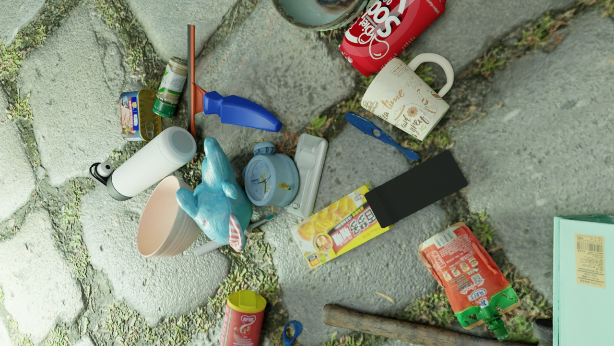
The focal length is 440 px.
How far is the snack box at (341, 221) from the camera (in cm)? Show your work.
Endpoints: (291, 231), (372, 188)
Real size ≈ 14.3 cm
Size in pixels = sqrt((372 - 291)^2 + (231 - 188)^2) = 92 px
Distance = focal length * real size / size in pixels = 440 * 14.3 / 92 = 68.4 cm
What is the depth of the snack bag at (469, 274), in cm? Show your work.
Endpoints: (441, 231), (507, 338)
Real size ≈ 16.7 cm
Size in pixels = sqrt((507 - 441)^2 + (338 - 231)^2) = 126 px
Distance = focal length * real size / size in pixels = 440 * 16.7 / 126 = 58.3 cm
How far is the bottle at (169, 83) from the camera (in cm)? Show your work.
Endpoints: (181, 58), (160, 116)
Real size ≈ 11.3 cm
Size in pixels = sqrt((181 - 160)^2 + (116 - 58)^2) = 62 px
Distance = focal length * real size / size in pixels = 440 * 11.3 / 62 = 80.2 cm
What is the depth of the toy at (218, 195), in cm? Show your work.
Endpoints: (207, 137), (239, 252)
Real size ≈ 19.1 cm
Size in pixels = sqrt((239 - 207)^2 + (252 - 137)^2) = 119 px
Distance = focal length * real size / size in pixels = 440 * 19.1 / 119 = 70.6 cm
